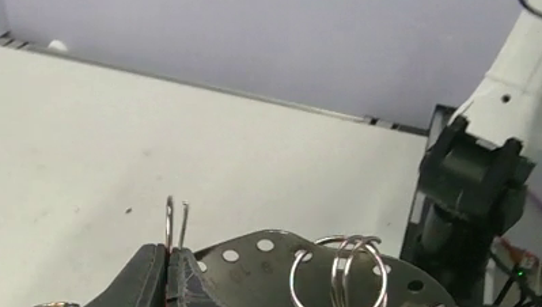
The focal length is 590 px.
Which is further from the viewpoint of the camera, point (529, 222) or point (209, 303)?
point (529, 222)

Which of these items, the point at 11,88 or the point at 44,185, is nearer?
the point at 44,185

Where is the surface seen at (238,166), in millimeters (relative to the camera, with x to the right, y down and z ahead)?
(-42, 16, 724)

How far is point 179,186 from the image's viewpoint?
26.76 inches

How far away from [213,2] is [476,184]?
512 mm

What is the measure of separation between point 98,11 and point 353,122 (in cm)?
45.5

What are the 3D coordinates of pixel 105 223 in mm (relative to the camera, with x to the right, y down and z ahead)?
(-180, 75, 617)

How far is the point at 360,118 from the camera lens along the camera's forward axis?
865mm

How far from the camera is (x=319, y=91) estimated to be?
901 mm

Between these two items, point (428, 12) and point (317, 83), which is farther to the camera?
point (317, 83)

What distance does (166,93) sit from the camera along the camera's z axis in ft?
2.83

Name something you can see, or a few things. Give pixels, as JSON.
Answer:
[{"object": "pale perforated keyring", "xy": [265, 265]}]

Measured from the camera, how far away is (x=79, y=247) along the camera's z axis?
1.907 ft

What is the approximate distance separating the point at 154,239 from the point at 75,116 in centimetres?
27.8

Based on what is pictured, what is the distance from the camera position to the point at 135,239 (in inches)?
23.61

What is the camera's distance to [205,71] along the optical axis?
93.9 centimetres

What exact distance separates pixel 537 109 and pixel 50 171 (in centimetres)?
51.0

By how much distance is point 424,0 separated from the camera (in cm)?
79.5
